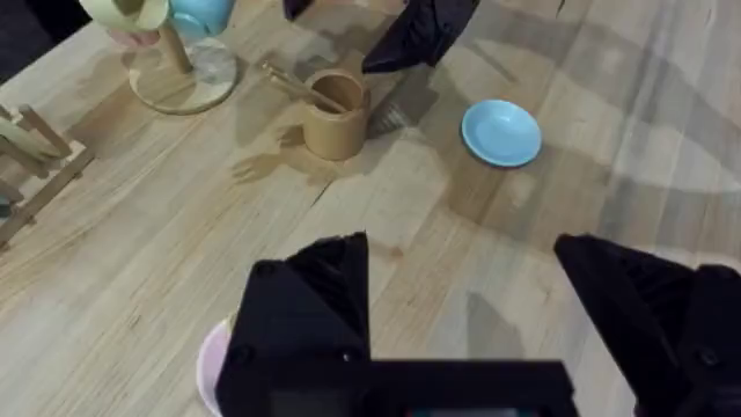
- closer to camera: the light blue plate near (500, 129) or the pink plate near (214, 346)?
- the pink plate
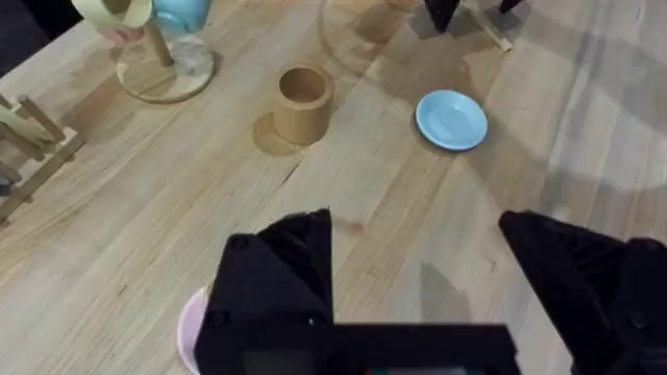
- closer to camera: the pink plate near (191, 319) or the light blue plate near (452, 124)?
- the pink plate
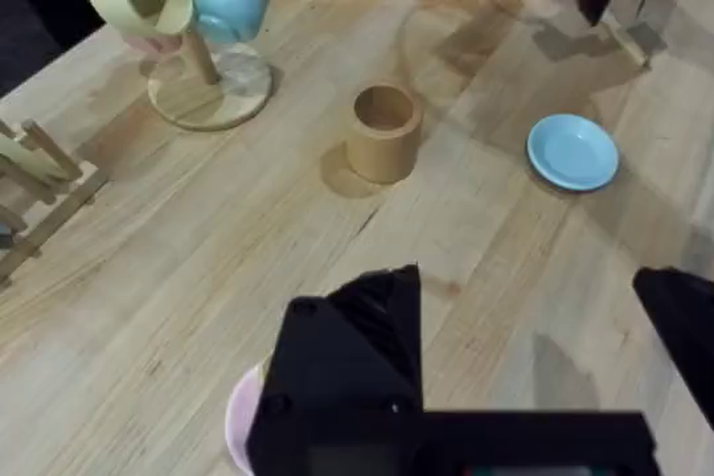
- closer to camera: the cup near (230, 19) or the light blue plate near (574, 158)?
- the cup
